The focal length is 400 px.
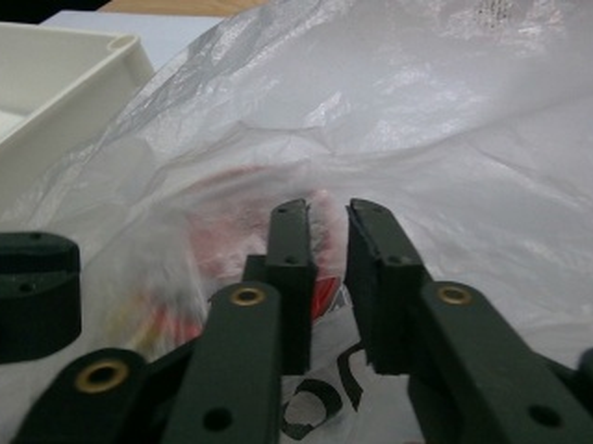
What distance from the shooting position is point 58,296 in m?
0.102

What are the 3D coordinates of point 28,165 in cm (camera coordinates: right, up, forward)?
(-13.2, 2.8, 20.0)

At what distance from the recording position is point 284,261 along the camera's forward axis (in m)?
0.078

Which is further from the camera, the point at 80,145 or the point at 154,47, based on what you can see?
the point at 154,47

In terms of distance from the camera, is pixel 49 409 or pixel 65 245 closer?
pixel 49 409

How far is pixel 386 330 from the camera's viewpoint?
78mm

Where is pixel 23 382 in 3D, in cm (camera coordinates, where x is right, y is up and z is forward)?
(-12.9, -7.6, 19.2)

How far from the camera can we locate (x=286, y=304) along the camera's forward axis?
0.256 feet

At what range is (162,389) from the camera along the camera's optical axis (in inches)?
2.44

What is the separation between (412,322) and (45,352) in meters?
0.095

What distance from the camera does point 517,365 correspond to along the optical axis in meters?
0.054

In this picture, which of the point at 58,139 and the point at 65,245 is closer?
the point at 65,245

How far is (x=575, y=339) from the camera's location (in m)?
0.142

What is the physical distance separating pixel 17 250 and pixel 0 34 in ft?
0.979

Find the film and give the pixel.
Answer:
(516, 139)

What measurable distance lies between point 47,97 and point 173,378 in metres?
0.353

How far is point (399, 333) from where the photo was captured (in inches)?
3.06

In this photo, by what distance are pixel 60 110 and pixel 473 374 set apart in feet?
0.729
